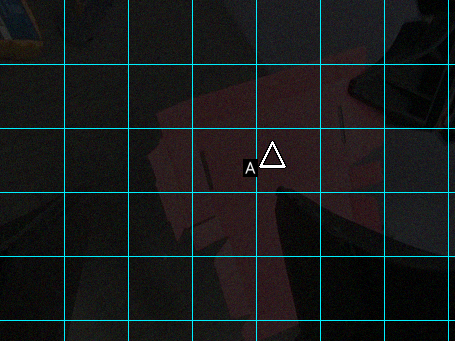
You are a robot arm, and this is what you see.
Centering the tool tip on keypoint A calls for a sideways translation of 7.0 cm right.
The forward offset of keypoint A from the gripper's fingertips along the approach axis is 10.1 cm.
